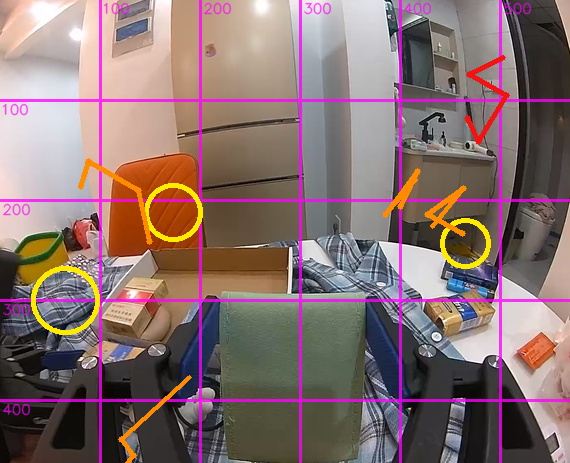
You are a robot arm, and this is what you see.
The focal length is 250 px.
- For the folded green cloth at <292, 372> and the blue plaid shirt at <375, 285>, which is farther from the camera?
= blue plaid shirt
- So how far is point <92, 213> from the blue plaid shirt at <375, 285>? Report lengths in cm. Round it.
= 349
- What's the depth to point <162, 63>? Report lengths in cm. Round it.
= 118
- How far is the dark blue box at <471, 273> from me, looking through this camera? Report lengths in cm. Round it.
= 30
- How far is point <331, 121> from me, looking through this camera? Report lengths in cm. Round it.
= 134
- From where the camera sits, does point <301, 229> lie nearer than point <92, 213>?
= Yes
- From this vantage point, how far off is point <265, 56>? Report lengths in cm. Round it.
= 85
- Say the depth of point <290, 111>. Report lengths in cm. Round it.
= 96
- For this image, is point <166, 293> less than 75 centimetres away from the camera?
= Yes
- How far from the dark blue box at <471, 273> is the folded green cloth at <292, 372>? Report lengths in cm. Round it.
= 35
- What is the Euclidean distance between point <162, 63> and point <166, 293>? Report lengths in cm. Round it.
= 156
